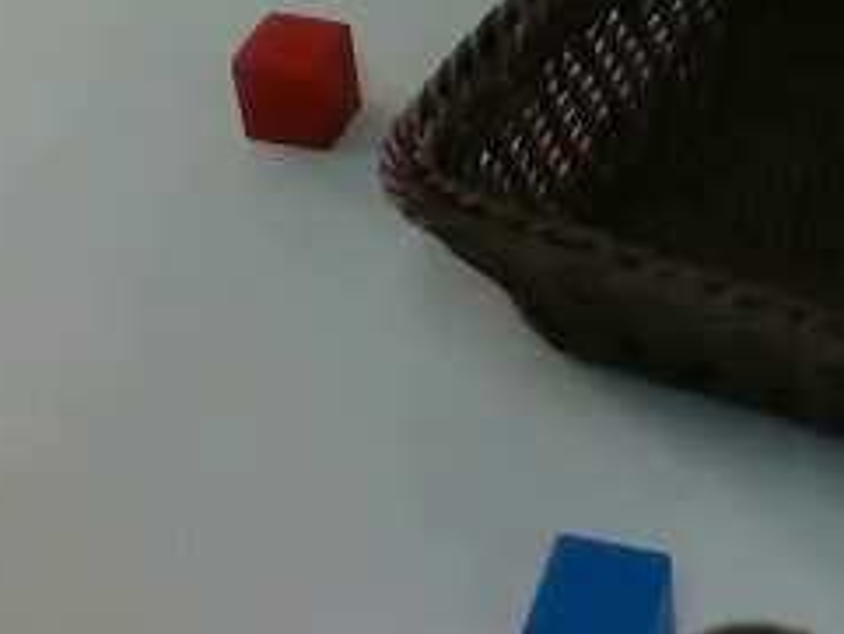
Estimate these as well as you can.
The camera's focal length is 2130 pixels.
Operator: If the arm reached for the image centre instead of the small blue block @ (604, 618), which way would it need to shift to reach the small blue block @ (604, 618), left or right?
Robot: right
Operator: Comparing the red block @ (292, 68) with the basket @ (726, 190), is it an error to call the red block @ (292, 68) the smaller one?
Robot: no
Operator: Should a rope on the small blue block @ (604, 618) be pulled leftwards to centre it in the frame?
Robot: yes
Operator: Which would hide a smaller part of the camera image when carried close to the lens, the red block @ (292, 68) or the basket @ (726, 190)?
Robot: the red block
